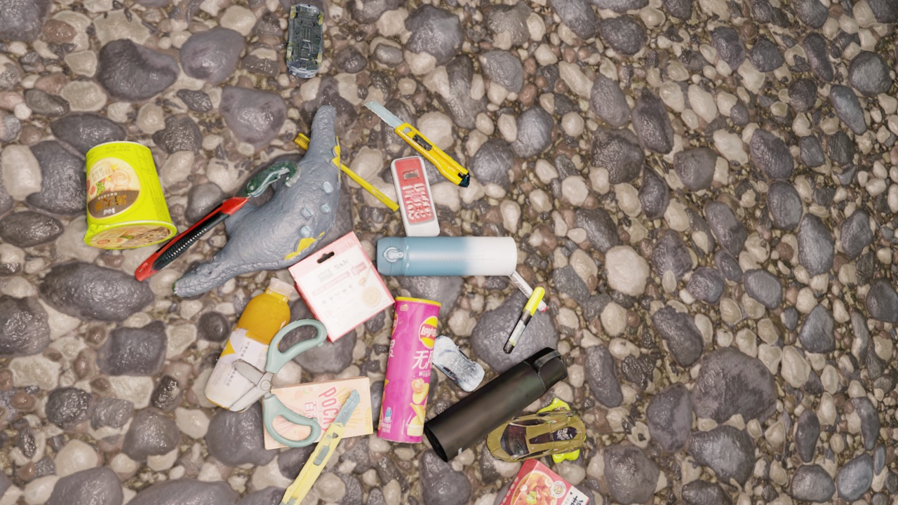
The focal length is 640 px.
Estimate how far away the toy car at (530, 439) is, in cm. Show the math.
Edges: (486, 444), (585, 427)
Real span ≈ 15.9 cm
Apparent span = sqrt((585 - 486)^2 + (444 - 427)^2) = 100 px
Distance = focal length * real span / apparent span = 640 * 15.9 / 100 = 101.8 cm
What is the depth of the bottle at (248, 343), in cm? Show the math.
Edges: (284, 282), (217, 406)
Real span ≈ 19.9 cm
Apparent span = sqrt((284 - 217)^2 + (406 - 282)^2) = 141 px
Distance = focal length * real span / apparent span = 640 * 19.9 / 141 = 90.3 cm
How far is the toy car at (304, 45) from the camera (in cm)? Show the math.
Edges: (307, 4), (302, 78)
Real span ≈ 11.5 cm
Apparent span = sqrt((307 - 302)^2 + (78 - 4)^2) = 74 px
Distance = focal length * real span / apparent span = 640 * 11.5 / 74 = 99.5 cm
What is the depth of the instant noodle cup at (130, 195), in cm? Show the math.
Edges: (130, 141), (130, 248)
Real span ≈ 14.4 cm
Apparent span = 248 - 141 = 107 px
Distance = focal length * real span / apparent span = 640 * 14.4 / 107 = 86.1 cm
